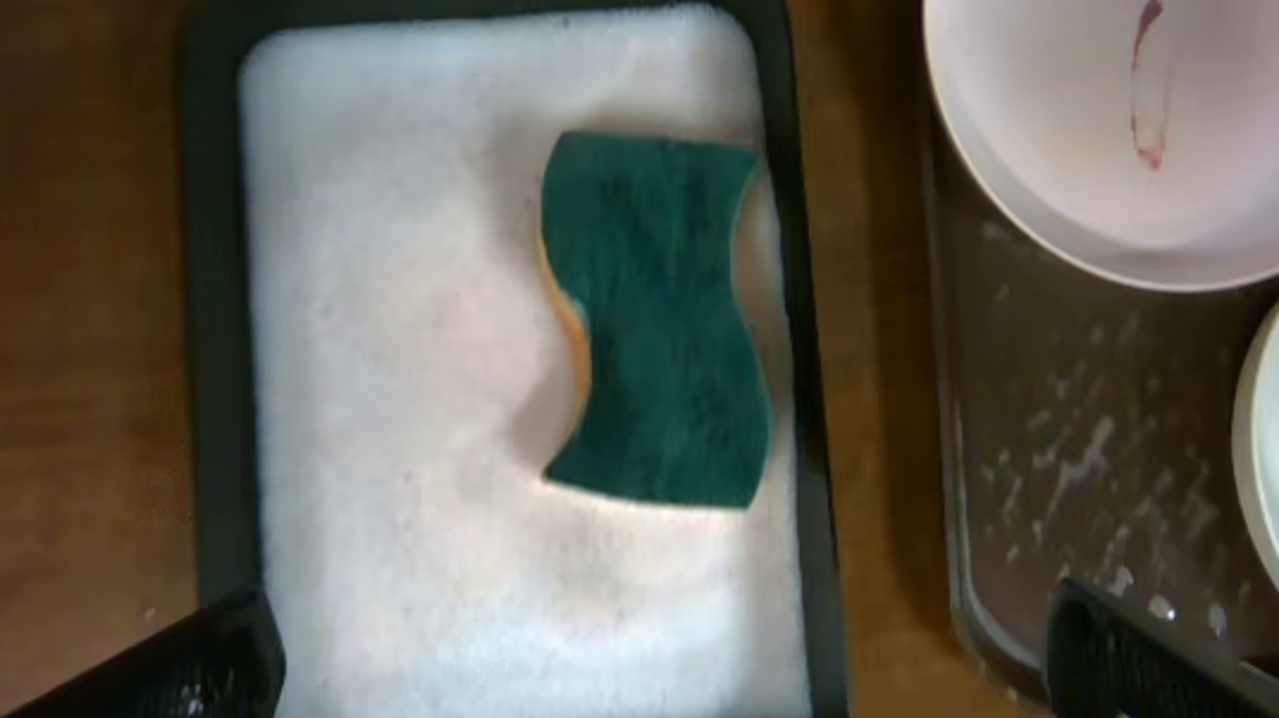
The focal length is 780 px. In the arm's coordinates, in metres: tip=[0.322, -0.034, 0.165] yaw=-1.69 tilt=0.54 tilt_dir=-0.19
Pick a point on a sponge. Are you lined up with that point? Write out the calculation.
Sponge: pixel (655, 313)
Going straight down, the gripper lands at: (642, 502)
Gap right in the picture ~ 0.003 m
Gap up in the picture ~ 0.059 m
Picture right, in the arm's axes = (cos(yaw), sin(yaw)) = (cos(-1.69), sin(-1.69)) = (-0.119, -0.993)
Picture up, in the arm's axes = (-sin(yaw), cos(yaw)) = (0.993, -0.119)
Move = gap right * picture right + gap up * picture up = 0.003 * (-0.119, -0.993) + 0.059 * (0.993, -0.119) = (0.058, -0.010) m
Goal = tip + move = (0.322, -0.034) + (0.058, -0.010) = (0.380, -0.044) m
Length of the move = sqrt(0.058**2 + (-0.010)**2) = 0.059 m
Lined up (within 0.02 m)? 0.059 >= 0.02, so no
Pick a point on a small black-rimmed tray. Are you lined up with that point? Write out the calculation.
Small black-rimmed tray: pixel (215, 280)
Going straight down, the gripper lands at: (642, 502)
Gap right in the picture ~ -0.142 m
Gap up in the picture ~ 0.070 m
Picture right, in the arm's axes = (cos(yaw), sin(yaw)) = (cos(-1.69), sin(-1.69)) = (-0.119, -0.993)
Picture up, in the arm's axes = (-sin(yaw), cos(yaw)) = (0.993, -0.119)
Move = gap right * picture right + gap up * picture up = -0.142 * (-0.119, -0.993) + 0.070 * (0.993, -0.119) = (0.086, 0.133) m
Goal = tip + move = (0.322, -0.034) + (0.086, 0.133) = (0.408, 0.099) m
Length of the move = sqrt(0.086**2 + 0.133**2) = 0.158 m
Lined up (within 0.02 m)? 0.158 >= 0.02, so no
